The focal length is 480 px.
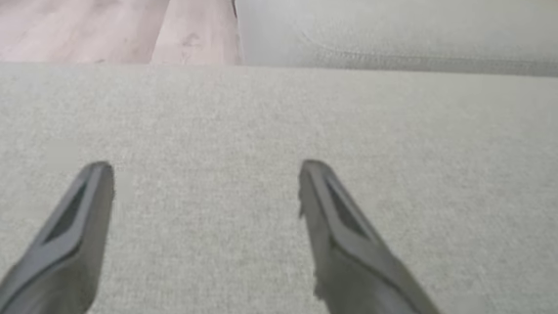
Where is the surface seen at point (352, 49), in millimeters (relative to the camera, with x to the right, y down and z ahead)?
(92, -138, 630)

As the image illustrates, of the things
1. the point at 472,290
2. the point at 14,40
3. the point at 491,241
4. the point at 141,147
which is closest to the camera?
the point at 472,290

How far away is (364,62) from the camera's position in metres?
0.625

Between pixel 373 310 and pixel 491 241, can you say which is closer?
pixel 373 310

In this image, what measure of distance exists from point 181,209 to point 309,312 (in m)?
0.082

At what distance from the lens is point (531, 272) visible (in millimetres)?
236

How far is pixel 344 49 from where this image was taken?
2.071ft

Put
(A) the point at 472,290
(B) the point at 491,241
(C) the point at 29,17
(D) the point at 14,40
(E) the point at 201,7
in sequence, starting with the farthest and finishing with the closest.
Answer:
1. (E) the point at 201,7
2. (C) the point at 29,17
3. (D) the point at 14,40
4. (B) the point at 491,241
5. (A) the point at 472,290

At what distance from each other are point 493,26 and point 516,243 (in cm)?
53.1

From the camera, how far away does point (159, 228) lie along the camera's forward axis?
229 mm

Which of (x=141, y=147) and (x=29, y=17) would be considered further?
(x=29, y=17)

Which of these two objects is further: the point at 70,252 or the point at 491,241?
the point at 491,241

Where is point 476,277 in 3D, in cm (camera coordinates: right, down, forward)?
(8.6, 5.3, 22.9)

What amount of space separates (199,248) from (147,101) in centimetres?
16.3

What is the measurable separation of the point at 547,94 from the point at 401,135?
176 millimetres

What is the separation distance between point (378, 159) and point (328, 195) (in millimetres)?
207

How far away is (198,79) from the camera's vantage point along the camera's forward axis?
1.298ft

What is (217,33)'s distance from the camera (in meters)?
1.646

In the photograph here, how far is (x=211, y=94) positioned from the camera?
36.6cm

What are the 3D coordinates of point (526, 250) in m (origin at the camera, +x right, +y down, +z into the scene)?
(0.116, 0.044, 0.247)

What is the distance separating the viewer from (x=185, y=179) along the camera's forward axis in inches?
10.35

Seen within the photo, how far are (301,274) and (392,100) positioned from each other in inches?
8.10

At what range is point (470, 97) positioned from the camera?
0.405 m
